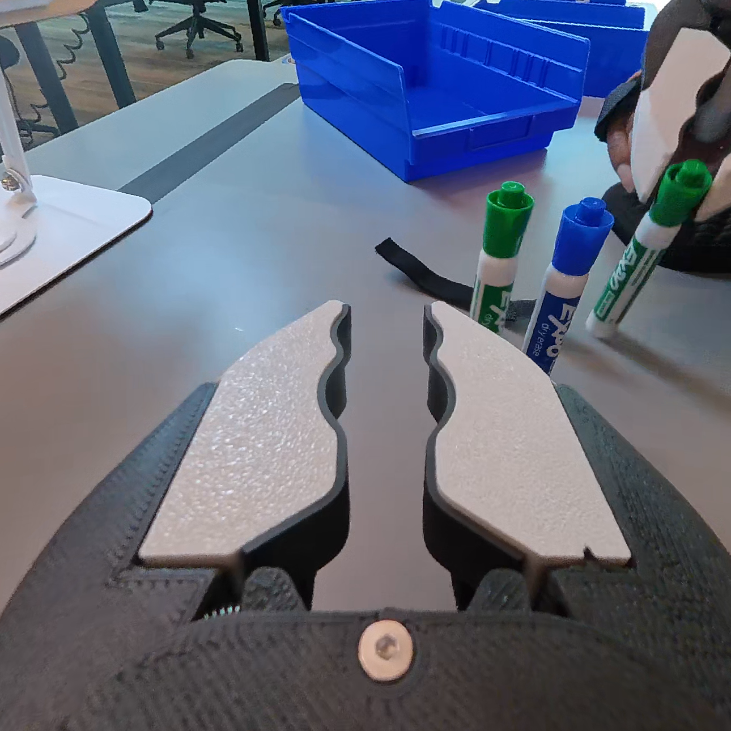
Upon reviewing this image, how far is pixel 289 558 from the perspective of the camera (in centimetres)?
7.1

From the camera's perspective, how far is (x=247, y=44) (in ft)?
11.593

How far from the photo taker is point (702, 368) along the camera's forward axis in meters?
0.265

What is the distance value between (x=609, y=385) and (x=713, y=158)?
14.7cm

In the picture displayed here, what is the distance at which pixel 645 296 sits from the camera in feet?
1.020

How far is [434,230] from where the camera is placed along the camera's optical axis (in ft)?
1.224

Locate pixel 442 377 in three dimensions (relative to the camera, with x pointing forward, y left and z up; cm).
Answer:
(9.7, -1.7, -0.2)

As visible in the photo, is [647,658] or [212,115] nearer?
[647,658]

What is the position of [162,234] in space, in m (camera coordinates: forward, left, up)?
(0.374, 0.162, 0.109)

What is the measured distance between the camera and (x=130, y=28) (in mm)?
3883

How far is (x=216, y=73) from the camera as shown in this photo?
67.6cm

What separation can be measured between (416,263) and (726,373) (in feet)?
0.672

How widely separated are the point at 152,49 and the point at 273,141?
395.4 centimetres

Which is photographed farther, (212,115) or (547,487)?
(212,115)

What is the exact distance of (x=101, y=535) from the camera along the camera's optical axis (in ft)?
0.227

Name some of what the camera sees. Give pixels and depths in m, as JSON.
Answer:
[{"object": "blue marker", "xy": [572, 265], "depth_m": 0.174}, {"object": "blue bin", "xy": [468, 147], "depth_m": 0.414}, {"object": "black strap", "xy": [421, 271], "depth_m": 0.323}, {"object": "grey table", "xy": [256, 253], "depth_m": 0.354}]

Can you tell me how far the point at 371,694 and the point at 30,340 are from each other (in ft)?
1.060
